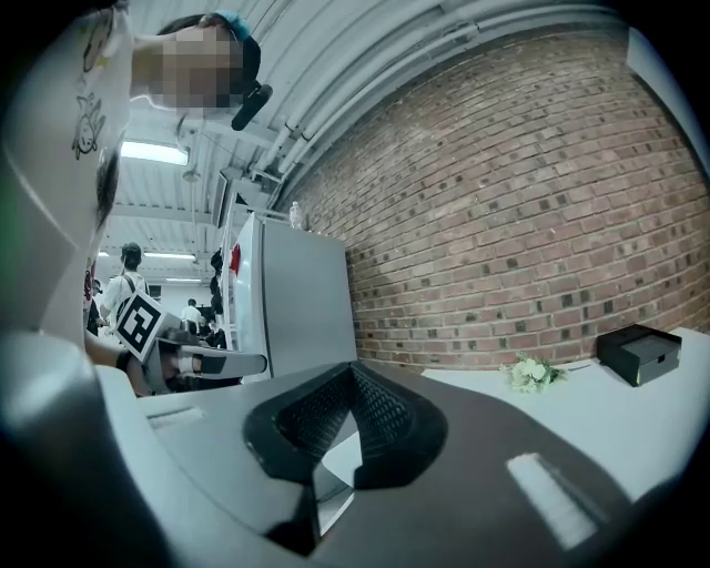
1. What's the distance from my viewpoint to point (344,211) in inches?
approximately 44.7 inches
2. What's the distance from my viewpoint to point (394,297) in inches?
approximately 33.6 inches
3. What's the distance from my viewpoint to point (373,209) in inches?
approximately 37.7 inches
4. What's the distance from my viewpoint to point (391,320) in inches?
approximately 33.9 inches
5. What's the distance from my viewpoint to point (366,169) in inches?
approximately 39.4 inches
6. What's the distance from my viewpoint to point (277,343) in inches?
approximately 24.4 inches
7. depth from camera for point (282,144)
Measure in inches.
approximately 46.2 inches
